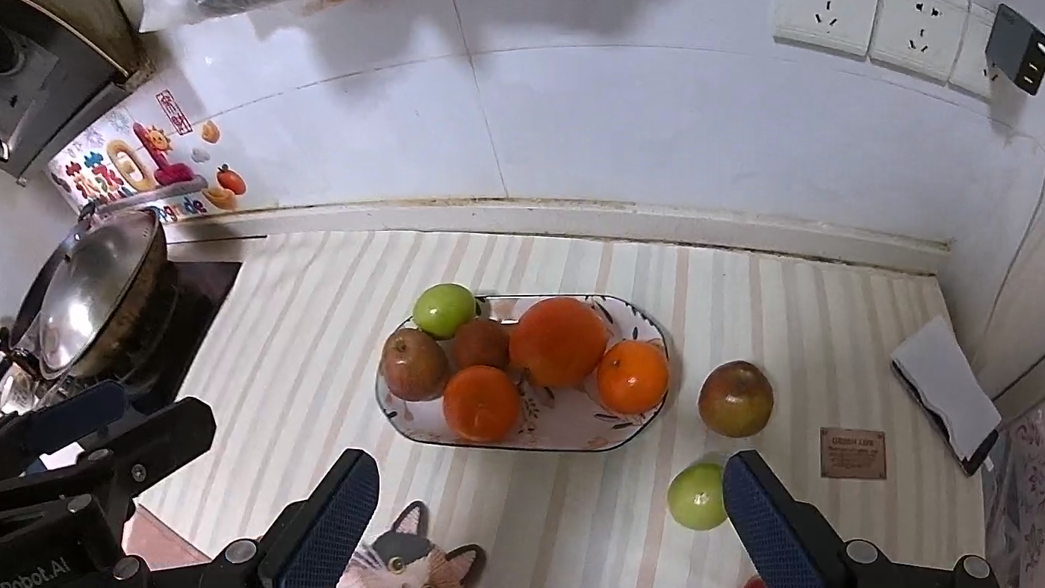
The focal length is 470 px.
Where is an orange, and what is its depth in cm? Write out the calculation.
Pixel: (633, 374)
Edges: (633, 340), (633, 414)
Apparent size = 414 - 340 = 74 px
True size ≈ 6.1 cm
Distance from the camera = focal length · true size / apparent size = 470 · 6.1 / 74 = 38.7 cm
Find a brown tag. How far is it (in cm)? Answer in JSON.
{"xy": [848, 452], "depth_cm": 35.2}
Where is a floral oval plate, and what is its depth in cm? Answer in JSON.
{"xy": [571, 418], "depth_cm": 40.8}
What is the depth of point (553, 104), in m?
0.40
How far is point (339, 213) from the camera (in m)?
0.58
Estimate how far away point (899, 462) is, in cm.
33.5
